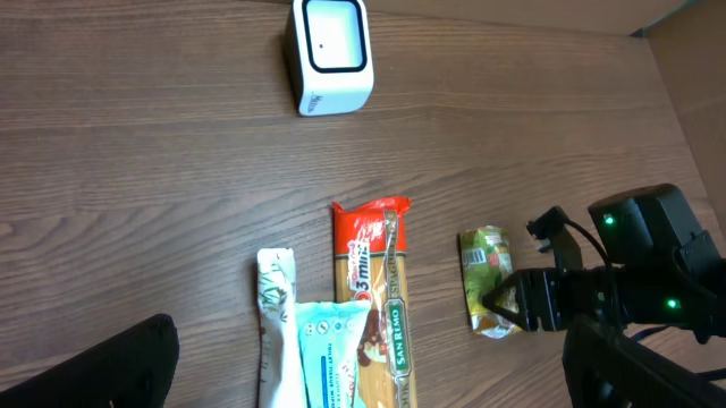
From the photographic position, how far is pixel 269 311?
355 millimetres

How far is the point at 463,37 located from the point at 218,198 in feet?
1.518

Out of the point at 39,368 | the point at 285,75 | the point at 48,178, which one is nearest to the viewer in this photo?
the point at 39,368

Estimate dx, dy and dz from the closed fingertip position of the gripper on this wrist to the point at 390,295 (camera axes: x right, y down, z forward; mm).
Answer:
(30, 65, 308)

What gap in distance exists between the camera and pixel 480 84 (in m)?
0.590

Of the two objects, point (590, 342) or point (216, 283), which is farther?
point (216, 283)

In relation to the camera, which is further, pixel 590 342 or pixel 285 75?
pixel 285 75

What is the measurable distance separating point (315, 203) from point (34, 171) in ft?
0.889

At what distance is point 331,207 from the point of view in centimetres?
44.5

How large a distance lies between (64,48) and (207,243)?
0.248m

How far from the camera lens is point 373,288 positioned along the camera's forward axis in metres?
0.401

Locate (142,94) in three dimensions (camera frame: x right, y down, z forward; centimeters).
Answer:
(-23.8, -11.8, 39.3)

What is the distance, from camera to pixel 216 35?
44.0cm

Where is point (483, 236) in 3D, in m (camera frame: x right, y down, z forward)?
(0.155, 0.041, 0.477)

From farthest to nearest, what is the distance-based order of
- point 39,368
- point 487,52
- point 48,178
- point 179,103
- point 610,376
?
point 487,52 → point 179,103 → point 48,178 → point 39,368 → point 610,376

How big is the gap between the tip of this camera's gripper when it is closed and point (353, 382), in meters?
0.304

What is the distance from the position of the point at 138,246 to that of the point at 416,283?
0.311m

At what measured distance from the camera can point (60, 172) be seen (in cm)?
34.9

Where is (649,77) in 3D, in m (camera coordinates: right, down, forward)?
(0.621, -0.277, 0.793)

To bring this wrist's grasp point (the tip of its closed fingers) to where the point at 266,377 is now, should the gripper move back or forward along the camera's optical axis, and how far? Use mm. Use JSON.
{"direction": "forward", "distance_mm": 261}

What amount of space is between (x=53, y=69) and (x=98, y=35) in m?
0.058

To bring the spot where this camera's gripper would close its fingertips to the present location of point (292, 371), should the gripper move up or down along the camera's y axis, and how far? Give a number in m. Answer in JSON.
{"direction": "down", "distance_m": 0.120}

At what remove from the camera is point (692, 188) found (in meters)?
0.755

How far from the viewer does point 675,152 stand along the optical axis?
76.4 centimetres

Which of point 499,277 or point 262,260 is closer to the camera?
point 262,260

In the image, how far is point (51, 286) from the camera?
1.069 ft

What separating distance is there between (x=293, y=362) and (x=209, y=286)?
11.6 cm
